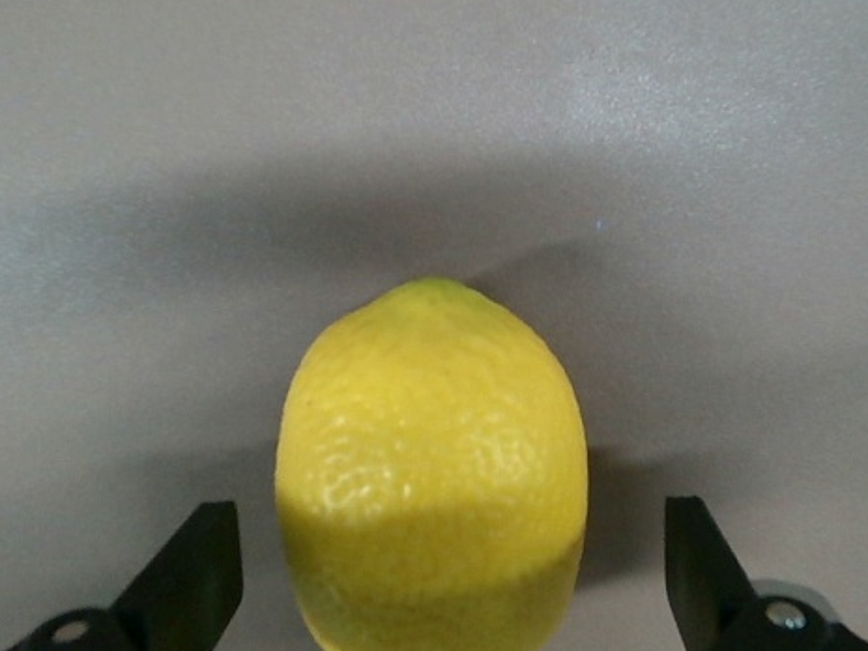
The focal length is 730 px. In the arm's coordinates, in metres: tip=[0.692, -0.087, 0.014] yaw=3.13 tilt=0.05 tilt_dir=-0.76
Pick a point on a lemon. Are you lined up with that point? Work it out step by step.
Lemon: at (431, 468)
Going straight down, the gripper lands at: (454, 509)
Error right in the picture ~ 0.000 m
Error up in the picture ~ 0.025 m
Picture right, in the arm's axes = (cos(yaw), sin(yaw)) = (cos(3.13), sin(3.13)) = (-1.000, 0.012)
Picture up, in the arm's axes = (-sin(yaw), cos(yaw)) = (-0.012, -1.000)
Move = error right * picture right + error up * picture up = 0.000 * (-1.000, 0.012) + 0.025 * (-0.012, -1.000) = (0.000, -0.025) m
New position = tip + move = (0.692, -0.087) + (0.000, -0.025) = (0.692, -0.112) m
Length of the move = sqrt(0.000**2 + (-0.025)**2) = 0.025 m
Lined up (within 0.02 m)? 0.025 >= 0.02, so no
